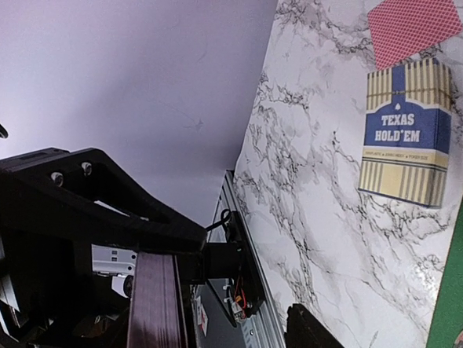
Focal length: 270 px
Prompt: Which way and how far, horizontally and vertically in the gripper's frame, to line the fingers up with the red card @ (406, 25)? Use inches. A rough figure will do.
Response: 6 inches right and 5 inches up

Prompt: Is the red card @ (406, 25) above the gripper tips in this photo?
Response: yes

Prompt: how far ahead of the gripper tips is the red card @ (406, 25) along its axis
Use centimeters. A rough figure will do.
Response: 12 centimeters

